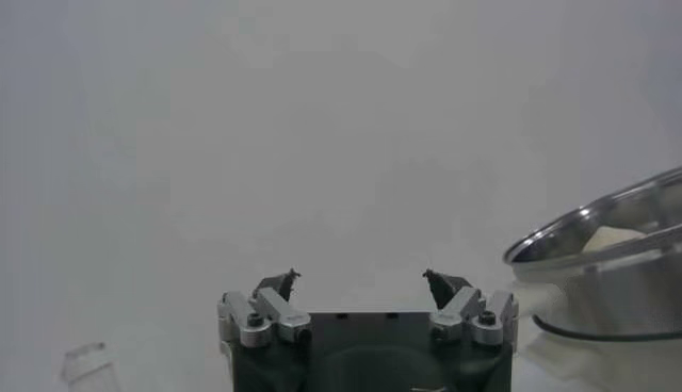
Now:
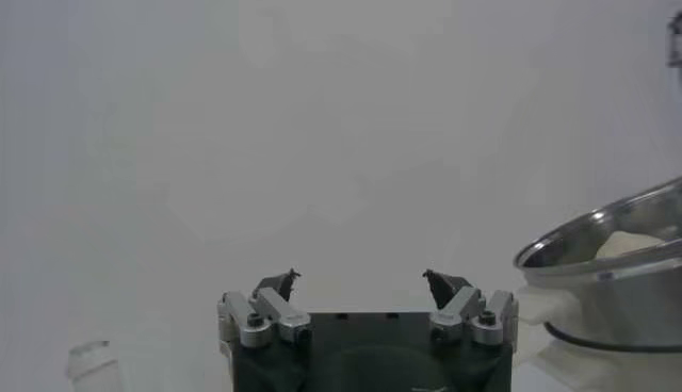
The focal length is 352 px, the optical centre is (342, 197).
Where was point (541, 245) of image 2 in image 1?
[530, 241]
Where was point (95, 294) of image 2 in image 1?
[90, 297]
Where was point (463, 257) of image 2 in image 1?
[455, 254]
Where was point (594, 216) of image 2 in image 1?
[580, 213]
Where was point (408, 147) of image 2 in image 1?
[400, 147]
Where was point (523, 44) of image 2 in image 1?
[512, 45]
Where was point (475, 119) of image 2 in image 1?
[466, 119]
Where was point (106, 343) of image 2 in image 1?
[102, 346]
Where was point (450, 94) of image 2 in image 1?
[440, 94]
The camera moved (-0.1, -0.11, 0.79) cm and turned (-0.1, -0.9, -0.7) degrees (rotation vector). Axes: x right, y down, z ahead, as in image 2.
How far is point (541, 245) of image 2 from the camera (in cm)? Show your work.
Match in image 1: (530, 241)
Lens distortion: small
Without the rotation = (530, 241) rotated by (0.1, 0.9, 0.7) degrees = (537, 243)
Disparity in x = 537 - 541 = -4 px, too small to triangulate
Estimated depth ≈ 43.3 cm
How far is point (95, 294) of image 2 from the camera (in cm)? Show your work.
Match in image 1: (90, 297)
Lens distortion: small
Without the rotation = (90, 297) rotated by (0.1, 0.9, 0.7) degrees = (97, 292)
Disparity in x = 97 - 95 = 2 px, too small to triangulate
Estimated depth ≈ 63.5 cm
